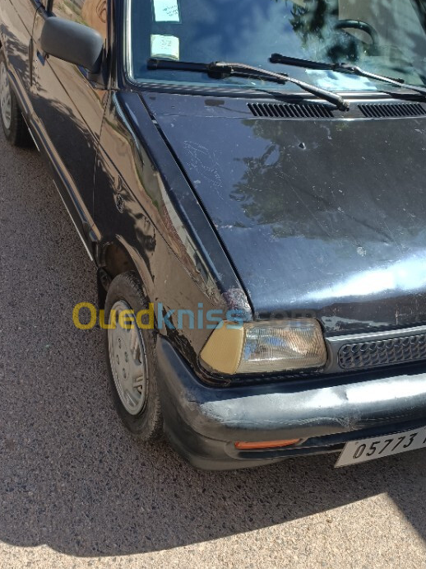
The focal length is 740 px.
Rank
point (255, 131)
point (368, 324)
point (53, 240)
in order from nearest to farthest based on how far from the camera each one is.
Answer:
1. point (368, 324)
2. point (255, 131)
3. point (53, 240)

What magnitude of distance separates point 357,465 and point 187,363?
3.88ft

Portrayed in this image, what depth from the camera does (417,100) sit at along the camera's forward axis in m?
3.45

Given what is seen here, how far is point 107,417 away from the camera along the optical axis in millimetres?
3222

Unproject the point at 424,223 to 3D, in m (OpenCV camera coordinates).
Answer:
(0.76, -0.22, 2.70)

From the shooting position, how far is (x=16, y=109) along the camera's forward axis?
5.20 metres

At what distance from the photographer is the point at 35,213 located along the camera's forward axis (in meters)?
4.77

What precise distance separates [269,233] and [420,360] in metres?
0.69

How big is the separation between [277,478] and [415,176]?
4.38 feet

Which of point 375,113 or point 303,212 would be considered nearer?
point 303,212

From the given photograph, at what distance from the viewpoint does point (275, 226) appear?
2521 mm

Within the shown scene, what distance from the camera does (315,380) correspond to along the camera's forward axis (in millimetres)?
2447

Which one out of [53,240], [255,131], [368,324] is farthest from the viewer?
[53,240]

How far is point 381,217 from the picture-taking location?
8.76ft

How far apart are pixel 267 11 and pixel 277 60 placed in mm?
234

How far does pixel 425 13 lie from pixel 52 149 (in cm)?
203

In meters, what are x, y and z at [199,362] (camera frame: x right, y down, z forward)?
(-0.04, 0.25, 2.38)

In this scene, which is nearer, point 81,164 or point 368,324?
point 368,324

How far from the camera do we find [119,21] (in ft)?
9.97

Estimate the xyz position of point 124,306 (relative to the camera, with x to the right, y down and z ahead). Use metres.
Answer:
(-0.36, 0.09, 2.99)

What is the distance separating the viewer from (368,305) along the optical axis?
241 cm

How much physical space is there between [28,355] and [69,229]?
1.33 m

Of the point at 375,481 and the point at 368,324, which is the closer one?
the point at 368,324
